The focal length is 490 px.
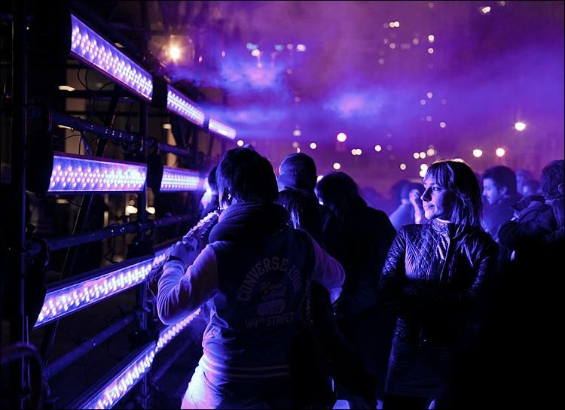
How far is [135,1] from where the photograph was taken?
772 centimetres

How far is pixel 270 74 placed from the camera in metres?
10.1

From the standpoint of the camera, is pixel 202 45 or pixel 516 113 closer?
pixel 202 45

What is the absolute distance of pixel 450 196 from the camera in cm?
284

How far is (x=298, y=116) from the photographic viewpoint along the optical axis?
19.2 m

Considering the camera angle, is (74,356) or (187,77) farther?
(187,77)

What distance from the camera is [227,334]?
7.15 feet

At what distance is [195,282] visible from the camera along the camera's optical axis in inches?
79.7

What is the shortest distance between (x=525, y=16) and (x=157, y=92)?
577 inches

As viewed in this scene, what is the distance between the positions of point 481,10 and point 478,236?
15859 mm

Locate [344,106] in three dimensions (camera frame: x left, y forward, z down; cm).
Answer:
(-269, 2142, -427)

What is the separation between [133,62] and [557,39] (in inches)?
620

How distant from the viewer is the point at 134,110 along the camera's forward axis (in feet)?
32.0

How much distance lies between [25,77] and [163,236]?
17.0 feet

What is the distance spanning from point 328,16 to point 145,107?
33.7 feet

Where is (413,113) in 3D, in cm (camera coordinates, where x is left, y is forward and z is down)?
(-833, 3156, -581)

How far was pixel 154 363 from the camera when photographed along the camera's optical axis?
557cm

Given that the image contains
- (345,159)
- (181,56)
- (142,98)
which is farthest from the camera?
(345,159)

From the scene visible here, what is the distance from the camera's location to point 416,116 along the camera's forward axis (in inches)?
1275

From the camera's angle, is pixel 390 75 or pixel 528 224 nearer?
pixel 528 224

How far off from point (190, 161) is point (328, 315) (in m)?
4.50

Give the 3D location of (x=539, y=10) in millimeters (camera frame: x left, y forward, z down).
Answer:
(-7947, 15289, -6027)

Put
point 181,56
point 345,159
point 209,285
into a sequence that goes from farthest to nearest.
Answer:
point 345,159
point 181,56
point 209,285
